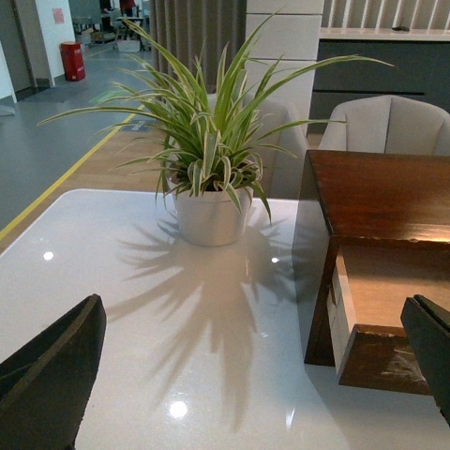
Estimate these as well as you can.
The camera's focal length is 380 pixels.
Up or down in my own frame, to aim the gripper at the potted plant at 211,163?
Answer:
down
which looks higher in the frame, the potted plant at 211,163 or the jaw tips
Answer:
the potted plant at 211,163
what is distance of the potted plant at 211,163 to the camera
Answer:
46 cm
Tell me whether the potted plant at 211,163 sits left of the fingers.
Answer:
yes
